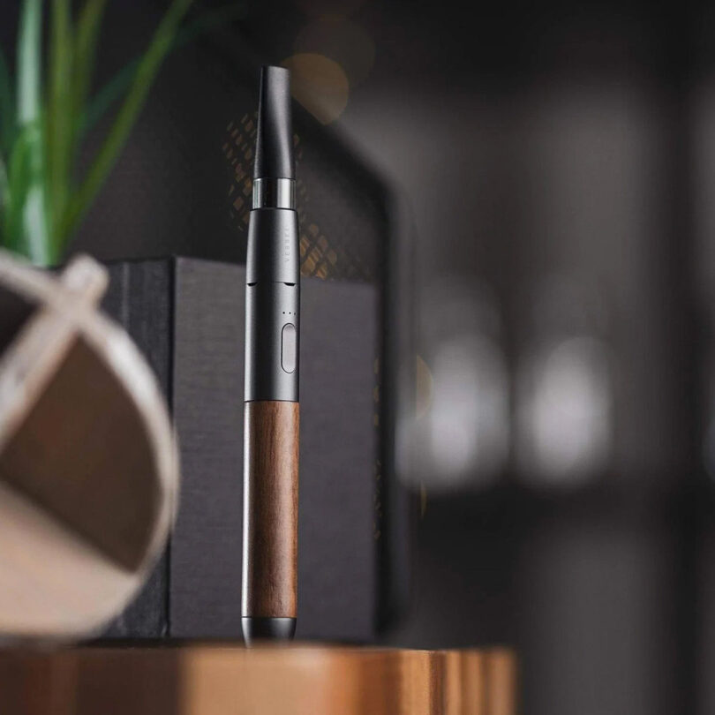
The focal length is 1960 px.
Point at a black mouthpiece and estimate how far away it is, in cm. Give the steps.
Location: (274, 126)
Endpoints: (274, 67), (274, 177)
Span in the image = 177 - 67 = 110 px
Physical span ≈ 2.8 cm
Depth = focal length * physical span / span in the image = 1960 * 2.8 / 110 = 49.9 cm
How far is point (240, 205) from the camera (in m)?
0.67
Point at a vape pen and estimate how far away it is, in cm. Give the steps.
Location: (272, 376)
Endpoints: (267, 636), (276, 67)
Span in the image = sqrt((276 - 267)^2 + (636 - 67)^2) = 569 px
Physical span ≈ 14.4 cm
Depth = focal length * physical span / span in the image = 1960 * 14.4 / 569 = 49.6 cm
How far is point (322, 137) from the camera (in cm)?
66.2
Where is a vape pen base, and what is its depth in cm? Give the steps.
Location: (267, 628)
Endpoints: (243, 629), (295, 628)
Span in the image = sqrt((295 - 243)^2 + (629 - 628)^2) = 52 px
Physical span ≈ 1.3 cm
Depth = focal length * physical span / span in the image = 1960 * 1.3 / 52 = 49.0 cm
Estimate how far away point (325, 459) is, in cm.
60.5
